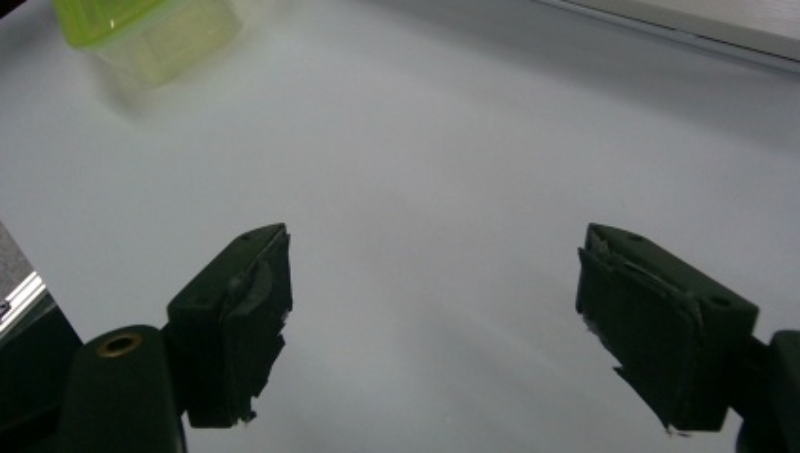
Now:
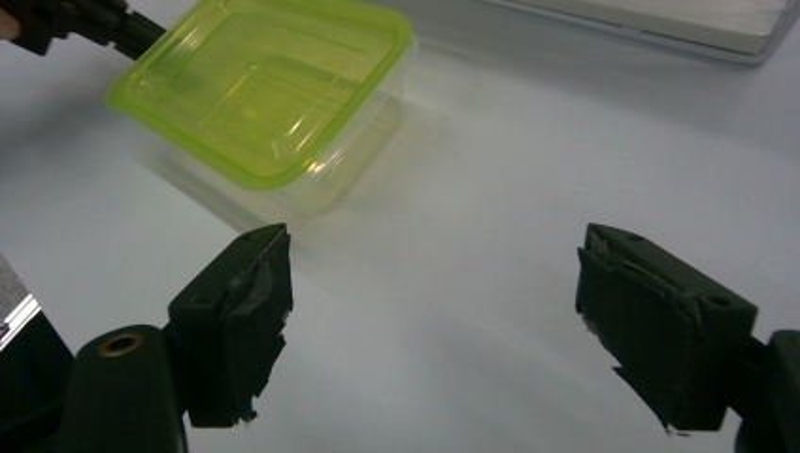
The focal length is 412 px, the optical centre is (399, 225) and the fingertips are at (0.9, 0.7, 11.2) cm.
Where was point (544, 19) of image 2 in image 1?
[586, 18]
